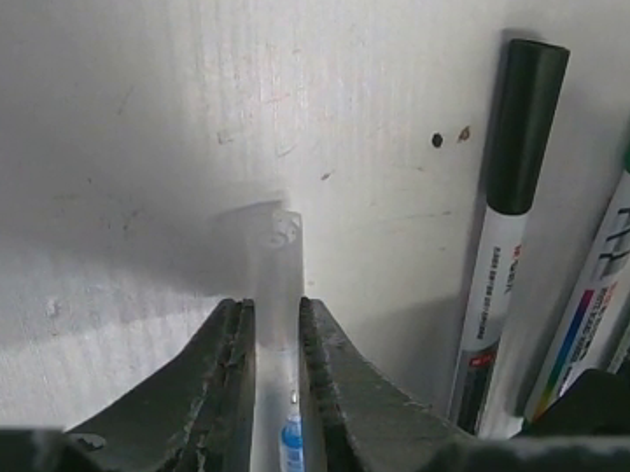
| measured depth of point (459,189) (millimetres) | 168 |
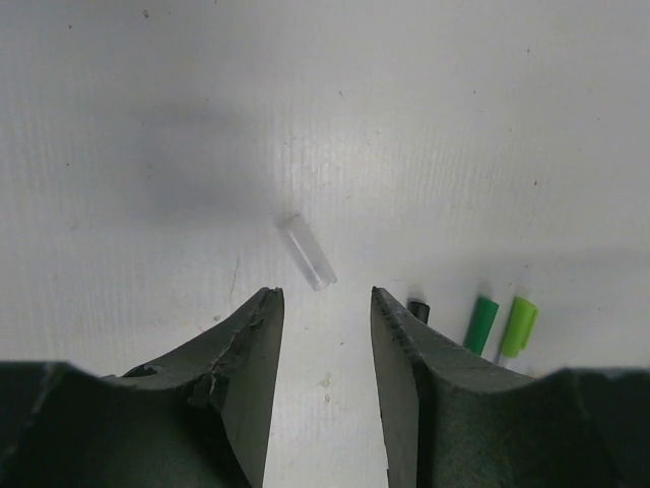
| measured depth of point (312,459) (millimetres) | 263 |
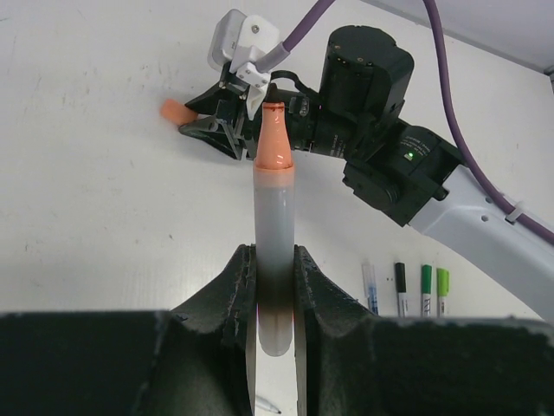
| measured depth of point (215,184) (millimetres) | 406 |
